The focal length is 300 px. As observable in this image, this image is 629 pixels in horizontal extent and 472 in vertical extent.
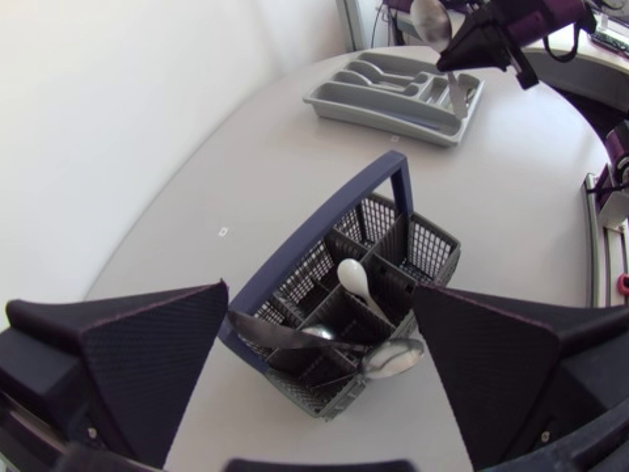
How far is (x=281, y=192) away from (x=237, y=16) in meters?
0.60

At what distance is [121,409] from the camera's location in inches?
1.88

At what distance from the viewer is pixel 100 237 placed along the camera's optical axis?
1.826ft

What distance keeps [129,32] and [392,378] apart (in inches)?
31.83

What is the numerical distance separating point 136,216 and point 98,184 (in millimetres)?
137

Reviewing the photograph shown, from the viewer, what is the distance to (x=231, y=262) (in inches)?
19.18

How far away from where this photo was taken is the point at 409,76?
677mm

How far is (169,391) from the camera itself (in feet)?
0.22

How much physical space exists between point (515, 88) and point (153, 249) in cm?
94.5

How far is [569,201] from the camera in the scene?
0.37 m

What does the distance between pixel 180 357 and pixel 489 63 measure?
0.34 metres

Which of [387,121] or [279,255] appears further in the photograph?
[387,121]

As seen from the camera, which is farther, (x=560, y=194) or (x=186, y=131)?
(x=186, y=131)

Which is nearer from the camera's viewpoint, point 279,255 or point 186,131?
point 279,255

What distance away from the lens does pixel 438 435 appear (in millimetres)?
269

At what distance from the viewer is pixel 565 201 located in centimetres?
37.7

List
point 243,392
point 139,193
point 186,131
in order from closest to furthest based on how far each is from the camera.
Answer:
1. point 243,392
2. point 139,193
3. point 186,131

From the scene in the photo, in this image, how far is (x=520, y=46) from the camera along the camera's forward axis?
0.21 m

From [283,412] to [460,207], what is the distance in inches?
15.60

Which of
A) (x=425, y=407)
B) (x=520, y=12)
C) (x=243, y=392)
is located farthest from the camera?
(x=243, y=392)

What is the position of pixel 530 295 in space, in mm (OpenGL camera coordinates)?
(295, -88, -325)

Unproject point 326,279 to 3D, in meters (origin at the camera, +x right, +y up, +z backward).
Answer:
(0.015, -0.053, -0.358)

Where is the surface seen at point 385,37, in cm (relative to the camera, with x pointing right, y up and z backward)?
(37.2, 102.7, -126.5)
